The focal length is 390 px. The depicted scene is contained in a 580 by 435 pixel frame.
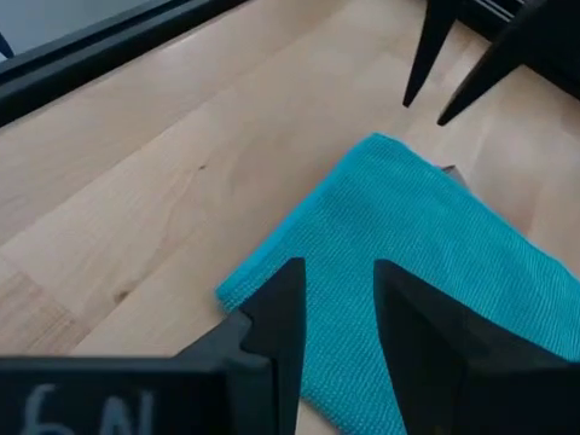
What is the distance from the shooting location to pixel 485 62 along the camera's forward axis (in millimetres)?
176

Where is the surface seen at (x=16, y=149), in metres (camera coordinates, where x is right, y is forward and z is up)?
(-0.109, 0.156, 0.027)

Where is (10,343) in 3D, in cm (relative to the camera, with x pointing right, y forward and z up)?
(-8.7, 12.2, -3.9)

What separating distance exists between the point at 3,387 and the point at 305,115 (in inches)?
7.78

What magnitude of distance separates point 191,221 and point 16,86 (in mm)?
98

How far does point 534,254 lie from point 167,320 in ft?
0.640

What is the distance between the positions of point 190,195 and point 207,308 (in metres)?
0.051

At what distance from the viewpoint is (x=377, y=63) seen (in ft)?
0.869

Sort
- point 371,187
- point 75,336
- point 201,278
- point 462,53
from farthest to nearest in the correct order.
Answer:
point 462,53
point 371,187
point 201,278
point 75,336

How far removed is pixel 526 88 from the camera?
0.314 metres

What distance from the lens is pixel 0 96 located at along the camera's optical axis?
16.5 centimetres

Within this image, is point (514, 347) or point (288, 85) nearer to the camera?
point (514, 347)

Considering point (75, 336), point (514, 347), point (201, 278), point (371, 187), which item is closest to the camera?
point (514, 347)

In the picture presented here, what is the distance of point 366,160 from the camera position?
0.696ft

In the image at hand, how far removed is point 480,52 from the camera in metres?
0.322

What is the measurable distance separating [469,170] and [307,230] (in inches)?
4.78

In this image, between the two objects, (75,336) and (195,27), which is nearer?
(75,336)

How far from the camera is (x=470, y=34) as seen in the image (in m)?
0.334

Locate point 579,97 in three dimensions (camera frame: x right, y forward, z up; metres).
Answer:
(0.249, 0.330, 0.103)

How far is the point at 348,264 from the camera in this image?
17.4cm

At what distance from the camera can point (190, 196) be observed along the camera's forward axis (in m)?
0.169

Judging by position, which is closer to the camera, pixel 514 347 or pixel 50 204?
pixel 514 347

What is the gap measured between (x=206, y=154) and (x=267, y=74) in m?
0.072
